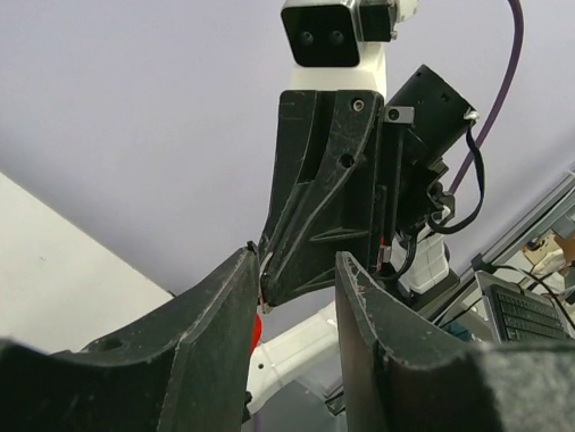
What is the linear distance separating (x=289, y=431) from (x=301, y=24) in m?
0.691

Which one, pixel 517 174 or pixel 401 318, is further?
pixel 517 174

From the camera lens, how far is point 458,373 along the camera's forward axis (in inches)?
1.33

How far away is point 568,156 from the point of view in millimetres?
668

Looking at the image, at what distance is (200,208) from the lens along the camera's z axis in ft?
2.638

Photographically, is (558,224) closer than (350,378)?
No

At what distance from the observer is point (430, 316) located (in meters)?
0.764

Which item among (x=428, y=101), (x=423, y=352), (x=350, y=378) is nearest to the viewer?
(x=423, y=352)

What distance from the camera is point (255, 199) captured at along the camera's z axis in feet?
2.570

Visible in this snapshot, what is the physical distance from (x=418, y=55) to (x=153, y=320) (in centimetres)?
65.9

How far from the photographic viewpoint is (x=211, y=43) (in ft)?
2.308

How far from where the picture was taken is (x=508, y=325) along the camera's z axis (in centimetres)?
65.7

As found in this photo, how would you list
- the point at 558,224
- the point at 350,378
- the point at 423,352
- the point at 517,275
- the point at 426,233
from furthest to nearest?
1. the point at 517,275
2. the point at 558,224
3. the point at 426,233
4. the point at 350,378
5. the point at 423,352

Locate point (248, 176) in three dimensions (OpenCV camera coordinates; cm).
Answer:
(-6.6, -6.7, 77.0)

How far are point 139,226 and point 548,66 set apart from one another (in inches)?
28.65

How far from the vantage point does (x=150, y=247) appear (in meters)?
0.846

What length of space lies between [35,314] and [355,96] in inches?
22.78

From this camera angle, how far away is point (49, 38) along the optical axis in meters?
0.744

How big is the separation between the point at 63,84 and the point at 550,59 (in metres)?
0.779

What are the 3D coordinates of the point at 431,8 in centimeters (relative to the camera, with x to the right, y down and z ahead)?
(20.8, -30.1, 62.8)

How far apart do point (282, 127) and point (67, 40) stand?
660mm

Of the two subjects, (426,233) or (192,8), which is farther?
(192,8)

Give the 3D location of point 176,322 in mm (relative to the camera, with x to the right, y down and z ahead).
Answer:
(-21, 20, 88)
